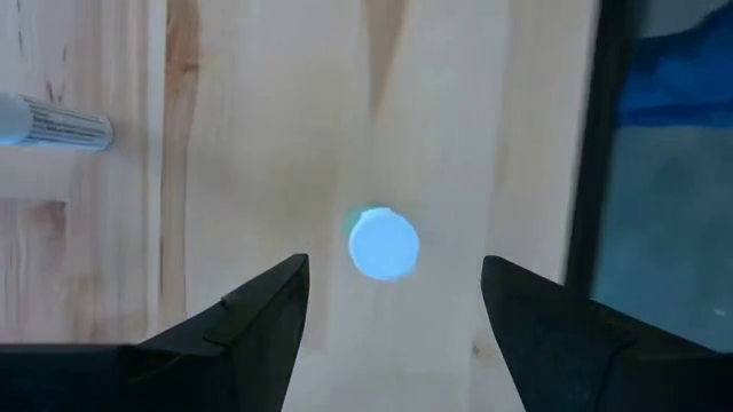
Scanning sideways across the image, starting from which edge, left or right, would the white bottle at (39, 124) turn up sooner?
left
From the camera's view, does putting your hand on the left side of the white cap at (383, 236) and pushing move the white cap at (383, 236) toward the white bottle at (39, 124)?
no
